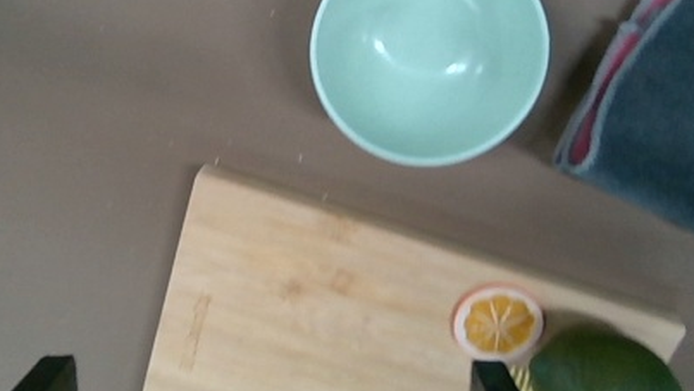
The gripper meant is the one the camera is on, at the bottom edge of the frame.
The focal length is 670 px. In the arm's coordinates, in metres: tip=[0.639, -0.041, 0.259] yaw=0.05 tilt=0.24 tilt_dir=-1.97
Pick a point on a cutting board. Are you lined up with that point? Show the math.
Cutting board: pixel (310, 372)
Where the gripper would land: (341, 119)
Gap right in the image ≈ -0.025 m
Gap up in the image ≈ -0.201 m
Image right, in the arm's axes = (cos(yaw), sin(yaw)) = (cos(0.05), sin(0.05)) = (0.999, 0.050)
Image up, in the arm's axes = (-sin(yaw), cos(yaw)) = (-0.050, 0.999)
Move = gap right × image right + gap up × image up = -0.025 × (0.999, 0.050) + (-0.201) × (-0.050, 0.999) = (-0.015, -0.202) m
Goal = tip + move = (0.639, -0.041) + (-0.015, -0.202) = (0.624, -0.243) m
Length of the move = √((-0.015)² + (-0.202)²) = 0.203 m
Lined up (within 0.02 m)? 0.203 ≥ 0.02, so no
